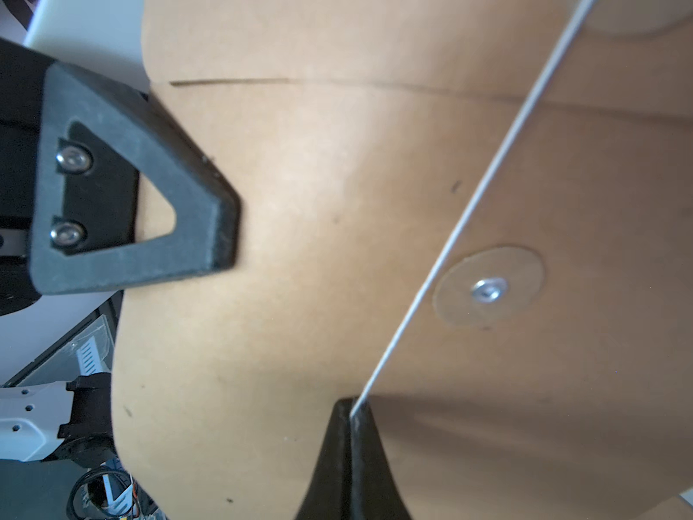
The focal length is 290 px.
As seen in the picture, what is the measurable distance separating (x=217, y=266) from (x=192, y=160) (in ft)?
0.077

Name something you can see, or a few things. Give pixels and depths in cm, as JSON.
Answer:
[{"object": "round button", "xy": [490, 286], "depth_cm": 6.7}]

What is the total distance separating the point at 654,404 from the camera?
0.081 m

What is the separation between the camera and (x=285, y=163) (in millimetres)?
63

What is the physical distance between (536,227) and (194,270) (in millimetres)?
75

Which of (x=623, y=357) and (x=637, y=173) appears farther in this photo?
(x=623, y=357)

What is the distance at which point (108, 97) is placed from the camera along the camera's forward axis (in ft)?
0.240

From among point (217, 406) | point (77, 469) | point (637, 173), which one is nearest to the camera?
point (637, 173)

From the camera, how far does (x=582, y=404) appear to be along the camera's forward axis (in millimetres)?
83

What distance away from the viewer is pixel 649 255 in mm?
61

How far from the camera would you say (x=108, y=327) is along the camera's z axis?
59.1 centimetres

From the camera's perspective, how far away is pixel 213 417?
0.099 m

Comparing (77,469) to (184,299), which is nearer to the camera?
(184,299)

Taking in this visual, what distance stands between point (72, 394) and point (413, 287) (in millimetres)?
454

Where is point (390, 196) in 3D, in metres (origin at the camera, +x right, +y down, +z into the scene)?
(0.009, -0.012, 0.060)

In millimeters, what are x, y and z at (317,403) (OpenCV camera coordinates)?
(-9, 40, 90)

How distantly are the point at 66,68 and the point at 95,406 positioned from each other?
16.10 inches

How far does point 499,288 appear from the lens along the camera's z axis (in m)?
0.067
